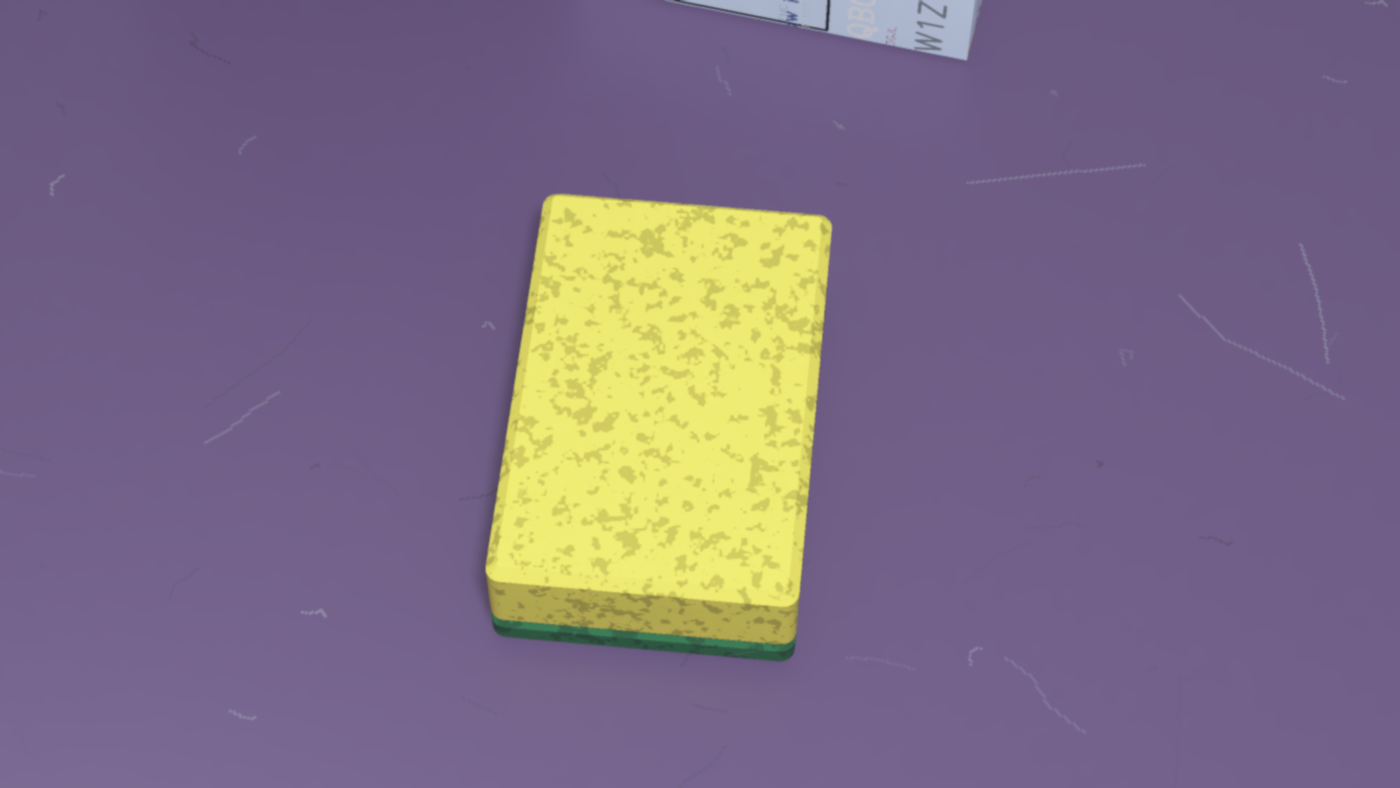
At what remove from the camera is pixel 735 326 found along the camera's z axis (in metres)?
0.534

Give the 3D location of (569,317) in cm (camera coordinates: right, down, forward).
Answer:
(-2.5, -1.5, 53.5)

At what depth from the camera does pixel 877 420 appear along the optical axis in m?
0.552

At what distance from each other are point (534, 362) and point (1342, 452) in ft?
0.525

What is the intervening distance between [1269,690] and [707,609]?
107 millimetres

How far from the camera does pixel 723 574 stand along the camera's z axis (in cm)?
50.5

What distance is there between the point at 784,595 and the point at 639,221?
87mm

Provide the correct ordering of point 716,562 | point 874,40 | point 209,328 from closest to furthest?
point 716,562
point 209,328
point 874,40

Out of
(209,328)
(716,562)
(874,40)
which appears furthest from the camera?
(874,40)

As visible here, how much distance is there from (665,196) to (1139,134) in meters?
0.102

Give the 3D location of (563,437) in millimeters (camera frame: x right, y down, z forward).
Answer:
(-25, 8, 521)

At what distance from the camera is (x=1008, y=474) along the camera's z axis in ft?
1.790

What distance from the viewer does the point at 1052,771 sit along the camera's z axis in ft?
1.678

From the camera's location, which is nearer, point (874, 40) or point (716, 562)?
point (716, 562)

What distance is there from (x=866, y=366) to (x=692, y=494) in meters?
0.062

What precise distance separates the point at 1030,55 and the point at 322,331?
164 millimetres

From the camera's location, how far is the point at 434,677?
52.1 centimetres

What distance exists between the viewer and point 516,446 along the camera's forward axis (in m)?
0.519

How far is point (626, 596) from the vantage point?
0.506m

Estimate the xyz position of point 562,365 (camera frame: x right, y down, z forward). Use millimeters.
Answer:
(-26, -5, 529)

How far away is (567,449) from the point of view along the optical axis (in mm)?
519
